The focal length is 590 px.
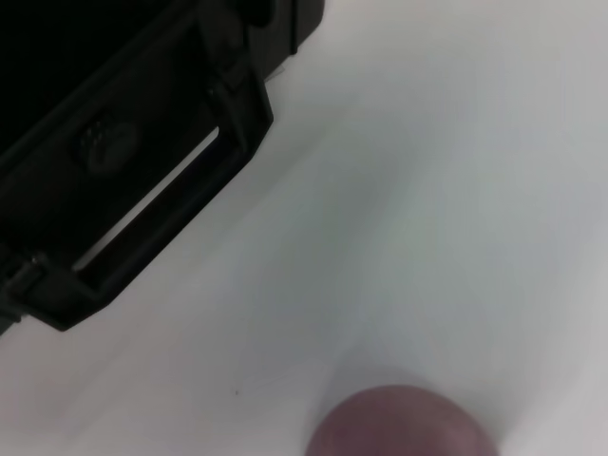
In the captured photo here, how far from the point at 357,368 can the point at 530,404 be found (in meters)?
0.068

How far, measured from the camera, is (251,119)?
22.2 cm

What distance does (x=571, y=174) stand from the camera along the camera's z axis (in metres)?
0.249

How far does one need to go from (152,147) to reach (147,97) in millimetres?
30

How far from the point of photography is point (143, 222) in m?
0.222

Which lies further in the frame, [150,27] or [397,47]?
[397,47]

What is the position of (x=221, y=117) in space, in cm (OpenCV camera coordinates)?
(-2.4, -3.8, 21.4)

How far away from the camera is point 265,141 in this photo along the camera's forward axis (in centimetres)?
24.8

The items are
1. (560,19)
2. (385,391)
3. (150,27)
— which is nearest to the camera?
(150,27)

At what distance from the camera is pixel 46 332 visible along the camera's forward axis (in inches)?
9.08

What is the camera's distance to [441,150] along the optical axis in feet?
0.815

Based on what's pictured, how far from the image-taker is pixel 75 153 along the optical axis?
174 mm

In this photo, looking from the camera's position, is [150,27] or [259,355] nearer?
[150,27]

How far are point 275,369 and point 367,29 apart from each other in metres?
0.149

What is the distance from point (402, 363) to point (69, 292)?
0.415ft

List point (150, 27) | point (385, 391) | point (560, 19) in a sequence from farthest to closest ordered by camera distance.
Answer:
point (560, 19)
point (385, 391)
point (150, 27)

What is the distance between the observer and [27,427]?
8.83 inches

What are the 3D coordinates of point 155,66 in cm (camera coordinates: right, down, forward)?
(-3.9, -4.6, 17.6)

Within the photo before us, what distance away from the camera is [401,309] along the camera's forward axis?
0.236 meters

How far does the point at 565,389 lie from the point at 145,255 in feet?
0.559

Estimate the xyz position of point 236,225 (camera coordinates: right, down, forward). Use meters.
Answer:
(-0.021, 0.001, 0.240)

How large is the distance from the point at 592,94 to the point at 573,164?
0.033 m

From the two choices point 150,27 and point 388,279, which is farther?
point 388,279
